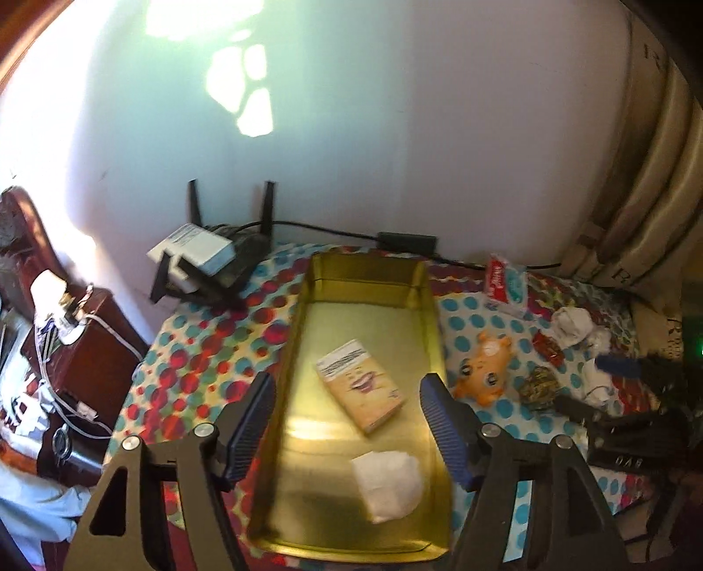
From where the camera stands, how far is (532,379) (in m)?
0.242

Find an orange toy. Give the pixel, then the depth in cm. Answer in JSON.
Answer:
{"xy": [483, 368], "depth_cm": 24.5}

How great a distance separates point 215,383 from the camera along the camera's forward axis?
0.272 meters

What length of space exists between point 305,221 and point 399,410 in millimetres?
326

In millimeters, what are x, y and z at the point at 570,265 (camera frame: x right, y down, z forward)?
(433, -73, 386)

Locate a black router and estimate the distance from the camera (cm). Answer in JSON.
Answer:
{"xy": [231, 267], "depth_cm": 35.2}

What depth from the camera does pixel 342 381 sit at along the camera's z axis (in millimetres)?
245

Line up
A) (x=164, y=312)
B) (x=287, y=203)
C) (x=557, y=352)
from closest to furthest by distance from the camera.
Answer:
(x=557, y=352) < (x=287, y=203) < (x=164, y=312)

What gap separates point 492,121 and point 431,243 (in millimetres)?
227

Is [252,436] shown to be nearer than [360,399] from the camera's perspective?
Yes

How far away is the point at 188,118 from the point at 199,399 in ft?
1.353

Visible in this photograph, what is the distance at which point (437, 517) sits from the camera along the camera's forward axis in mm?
167

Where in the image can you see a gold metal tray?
(303, 315)

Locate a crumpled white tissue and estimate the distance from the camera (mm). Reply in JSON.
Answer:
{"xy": [387, 483], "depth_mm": 172}

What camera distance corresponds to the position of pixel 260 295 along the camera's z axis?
0.364 metres

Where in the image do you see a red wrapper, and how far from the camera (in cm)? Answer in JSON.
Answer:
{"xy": [547, 347], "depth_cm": 28.9}

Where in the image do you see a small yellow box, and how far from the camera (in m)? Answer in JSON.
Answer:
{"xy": [359, 387], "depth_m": 0.242}

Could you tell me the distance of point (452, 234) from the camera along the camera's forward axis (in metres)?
0.415

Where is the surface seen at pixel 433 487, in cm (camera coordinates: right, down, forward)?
(8.1, 17.2, 19.9)

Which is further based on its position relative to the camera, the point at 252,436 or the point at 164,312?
the point at 164,312

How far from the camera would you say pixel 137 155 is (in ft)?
1.097

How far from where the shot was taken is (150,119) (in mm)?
286

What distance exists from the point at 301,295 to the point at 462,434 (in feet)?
0.849
